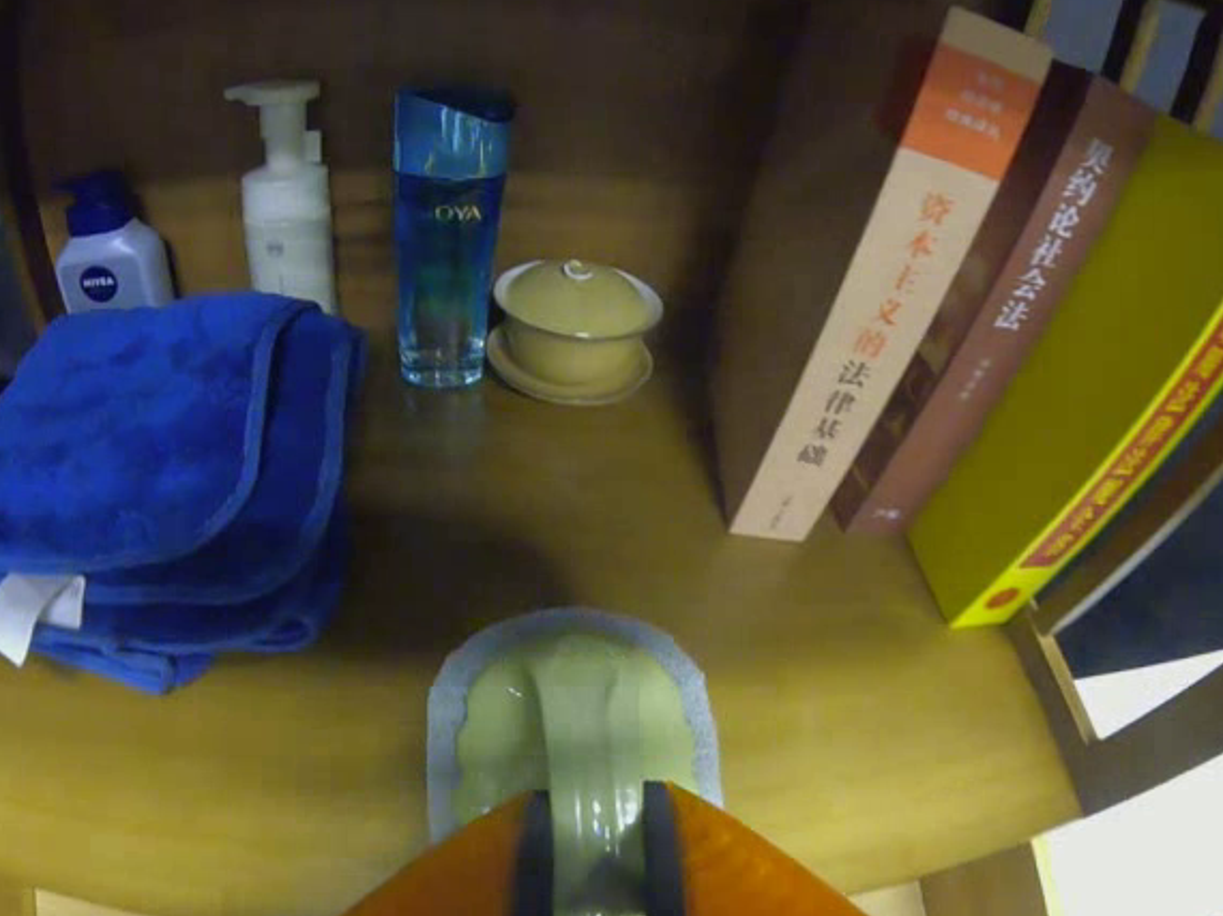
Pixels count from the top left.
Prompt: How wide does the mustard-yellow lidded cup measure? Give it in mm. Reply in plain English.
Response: To fit around the mustard-yellow lidded cup, the fingers should spread 70 millimeters.

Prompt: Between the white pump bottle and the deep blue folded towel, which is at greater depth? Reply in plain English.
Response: Of the white pump bottle and the deep blue folded towel, the more distant from the viewpoint is the white pump bottle.

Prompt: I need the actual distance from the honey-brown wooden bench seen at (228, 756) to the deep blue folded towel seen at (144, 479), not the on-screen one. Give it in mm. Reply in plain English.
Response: The distance from the honey-brown wooden bench to the deep blue folded towel is 111 millimeters.

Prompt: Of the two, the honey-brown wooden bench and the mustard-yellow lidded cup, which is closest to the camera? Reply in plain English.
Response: For the honey-brown wooden bench versus the mustard-yellow lidded cup, closer to the camera is the honey-brown wooden bench.

